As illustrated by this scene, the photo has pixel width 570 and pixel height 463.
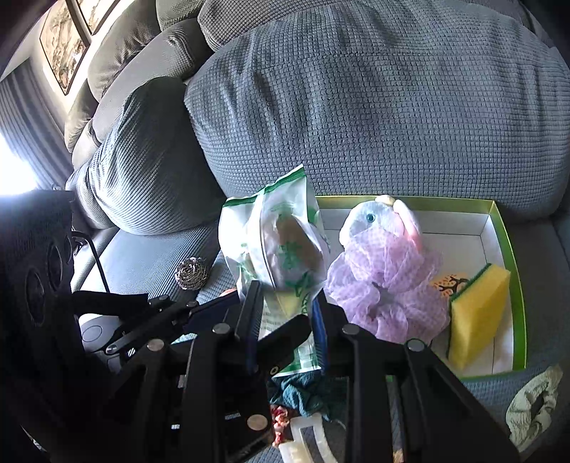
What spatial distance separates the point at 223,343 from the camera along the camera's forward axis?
0.235 feet

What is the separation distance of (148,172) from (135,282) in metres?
0.253

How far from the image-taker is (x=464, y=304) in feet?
0.397

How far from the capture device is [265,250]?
11.2cm

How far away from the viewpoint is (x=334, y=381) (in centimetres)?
17.9

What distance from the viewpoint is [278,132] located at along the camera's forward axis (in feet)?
0.788

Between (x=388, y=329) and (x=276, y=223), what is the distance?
0.115 metres

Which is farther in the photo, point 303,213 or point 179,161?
point 179,161

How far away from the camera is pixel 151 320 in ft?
0.361

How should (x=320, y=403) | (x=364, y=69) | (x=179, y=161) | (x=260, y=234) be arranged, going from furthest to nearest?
(x=179, y=161) → (x=364, y=69) → (x=320, y=403) → (x=260, y=234)

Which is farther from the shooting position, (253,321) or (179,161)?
(179,161)

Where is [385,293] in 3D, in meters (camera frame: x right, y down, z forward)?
(0.077, 0.047, 0.156)

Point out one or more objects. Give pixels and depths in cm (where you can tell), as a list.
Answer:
- box (513, 270)
- yellow sponge (477, 314)
- pale scrunchie (534, 402)
- small plush toy (384, 281): 15.8 cm

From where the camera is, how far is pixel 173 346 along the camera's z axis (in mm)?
70

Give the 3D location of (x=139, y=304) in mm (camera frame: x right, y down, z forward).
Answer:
(-105, 51, 125)

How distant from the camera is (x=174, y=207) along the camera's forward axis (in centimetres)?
40.7

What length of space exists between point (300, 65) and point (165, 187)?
1.072 feet

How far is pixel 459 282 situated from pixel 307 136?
240mm
